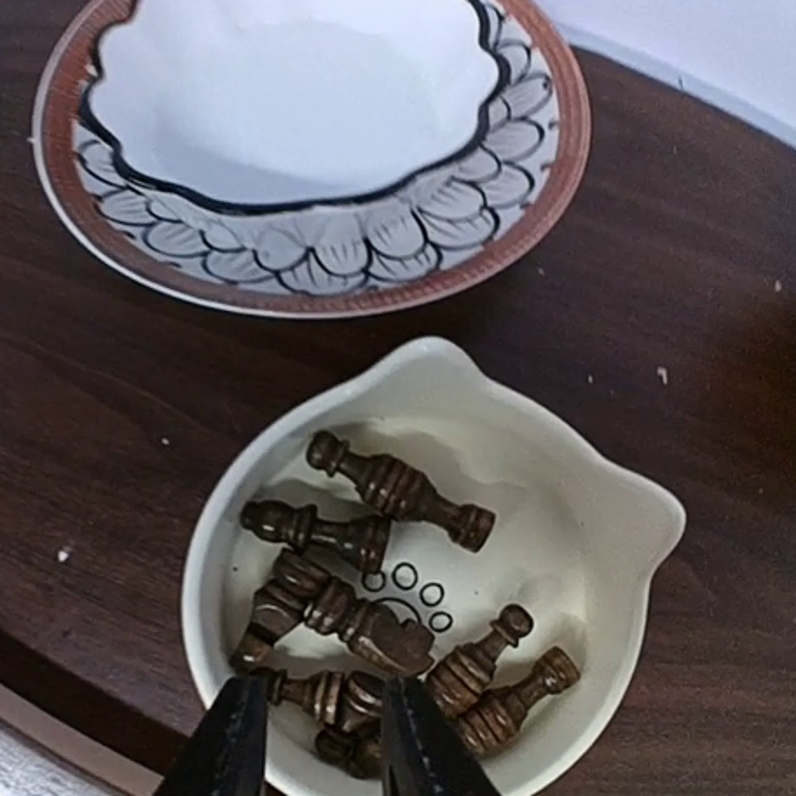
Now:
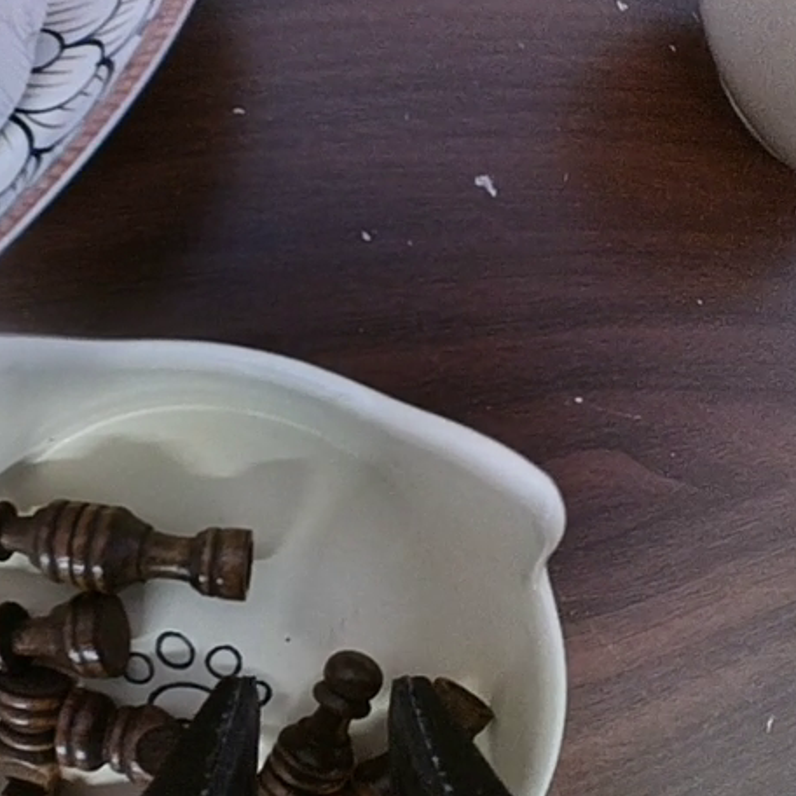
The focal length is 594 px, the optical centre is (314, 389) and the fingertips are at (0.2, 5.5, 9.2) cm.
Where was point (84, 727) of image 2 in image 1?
[341, 601]
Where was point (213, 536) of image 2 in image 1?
[476, 509]
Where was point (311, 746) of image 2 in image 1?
[480, 655]
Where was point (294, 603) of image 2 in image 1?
[490, 570]
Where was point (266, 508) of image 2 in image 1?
[498, 507]
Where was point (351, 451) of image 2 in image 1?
[560, 491]
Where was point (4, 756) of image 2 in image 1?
[266, 606]
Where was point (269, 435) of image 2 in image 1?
[513, 467]
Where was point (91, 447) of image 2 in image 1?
[405, 433]
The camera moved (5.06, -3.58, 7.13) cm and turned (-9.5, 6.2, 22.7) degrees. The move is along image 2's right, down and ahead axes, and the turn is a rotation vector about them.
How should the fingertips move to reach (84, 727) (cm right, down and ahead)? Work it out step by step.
In image 1: (341, 601)
Lens distortion: too large to triangulate
Estimated depth ≈ 9.4 cm
Right of the camera ≈ -4.4 cm
Down from the camera ≈ 6.4 cm
Offset = (right, down, depth) − fingertips = (-4.4, 6.4, 9.4) − (0.2, 5.5, 9.2) = (-4.6, 0.9, 0.2) cm
Is that point where the fingertips would close? maybe
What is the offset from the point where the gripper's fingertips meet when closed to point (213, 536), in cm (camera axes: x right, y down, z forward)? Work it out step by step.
In image 1: (476, 509)
Lens distortion: small
With the camera's turn undone = (476, 509) rotated by (9.5, -6.2, -22.7) degrees = (422, 353)
Disparity in x = 422 − 213 = 209 px
Pixels from centre = 422 − 314 = 108 px
Depth = (focal length × move right − pixels from centre × move ahead) / disparity = (594 × 5.06 − 108 × 7.13) / 209 = (3005.64 − 770.04) / 209 = 2235.6 / 209 = 10.7 cm
Right of the camera = (x − centre x) × depth / focal length = (213 − 314) × 10.7 / 594 = -1.8 cm
Down from the camera = (y − centre y) × depth / focal length = (536 − 389) × 10.7 / 594 = 2.6 cm
Offset = (right, down, depth) − fingertips = (-1.8, 2.6, 10.7) − (0.2, 5.5, 9.2) = (-2.0, -2.9, 1.5) cm
Is that point where the fingertips would close? no
